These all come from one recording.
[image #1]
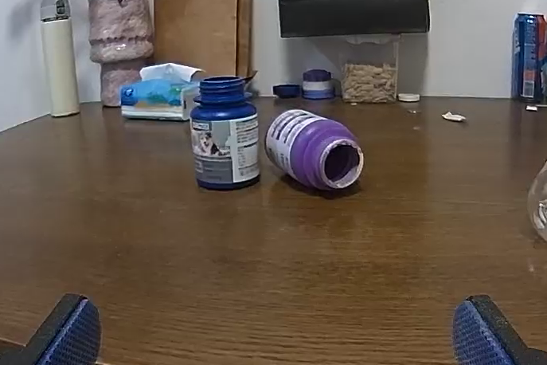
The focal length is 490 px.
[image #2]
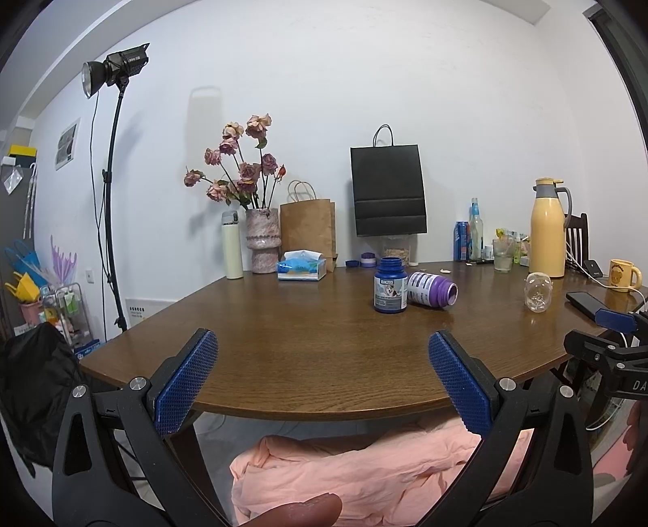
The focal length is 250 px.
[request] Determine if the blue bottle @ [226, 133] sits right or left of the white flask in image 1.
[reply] right
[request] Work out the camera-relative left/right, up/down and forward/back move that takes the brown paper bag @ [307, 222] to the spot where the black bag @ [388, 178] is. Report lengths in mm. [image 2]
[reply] 283 mm right, 145 mm up, 87 mm back
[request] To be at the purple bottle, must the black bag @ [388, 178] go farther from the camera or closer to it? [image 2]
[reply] closer
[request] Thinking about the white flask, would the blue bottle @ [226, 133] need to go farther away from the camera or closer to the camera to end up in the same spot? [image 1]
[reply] farther
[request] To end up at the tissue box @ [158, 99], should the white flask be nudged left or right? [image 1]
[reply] right
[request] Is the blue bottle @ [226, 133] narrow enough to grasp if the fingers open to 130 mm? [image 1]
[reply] yep
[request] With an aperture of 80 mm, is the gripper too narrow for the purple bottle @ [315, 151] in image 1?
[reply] nope
